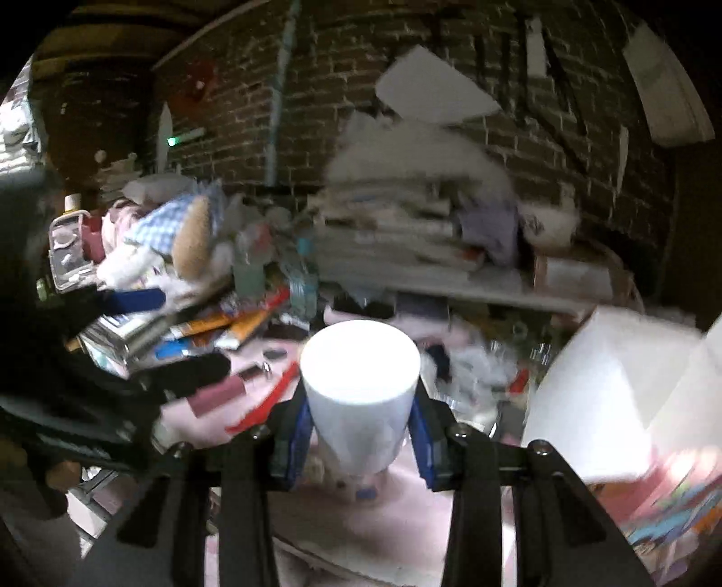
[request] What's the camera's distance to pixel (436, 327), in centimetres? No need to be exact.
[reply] 34 cm
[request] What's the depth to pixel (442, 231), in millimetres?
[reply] 369 mm
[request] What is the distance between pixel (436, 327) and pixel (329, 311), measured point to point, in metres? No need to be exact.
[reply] 0.14 m
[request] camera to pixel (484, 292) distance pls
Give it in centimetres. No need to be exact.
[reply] 32 cm
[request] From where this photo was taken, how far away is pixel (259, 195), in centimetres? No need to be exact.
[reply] 61 cm
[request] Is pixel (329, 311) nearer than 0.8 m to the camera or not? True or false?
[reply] true
